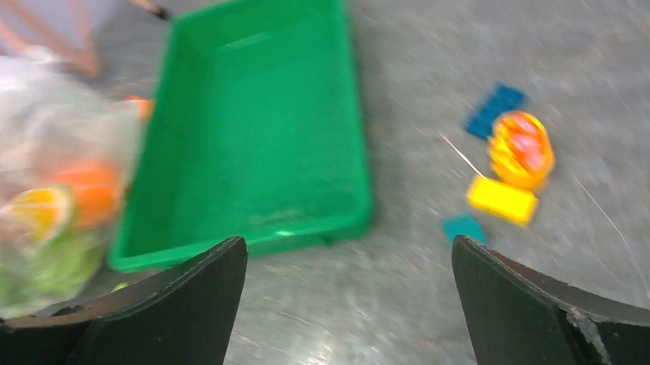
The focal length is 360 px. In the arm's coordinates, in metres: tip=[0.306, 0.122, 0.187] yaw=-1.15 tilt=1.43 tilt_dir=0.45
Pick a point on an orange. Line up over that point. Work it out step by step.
Orange: pixel (89, 177)
Where the gripper would land: (403, 327)
Gap right in the image ≈ -0.289 m
Gap up in the image ≈ 0.141 m
Image right, in the arm's axes = (cos(yaw), sin(yaw)) = (cos(-1.15), sin(-1.15)) = (0.408, -0.913)
Image up, in the arm's axes = (-sin(yaw), cos(yaw)) = (0.913, 0.408)
Move = gap right * image right + gap up * image up = -0.289 * (0.408, -0.913) + 0.141 * (0.913, 0.408) = (0.011, 0.321) m
New position = tip + move = (0.306, 0.122) + (0.011, 0.321) = (0.317, 0.443) m
Length of the move = sqrt(0.011^2 + 0.321^2) = 0.321 m
Lined up already (within 0.02 m)? 0.321 >= 0.02, so no
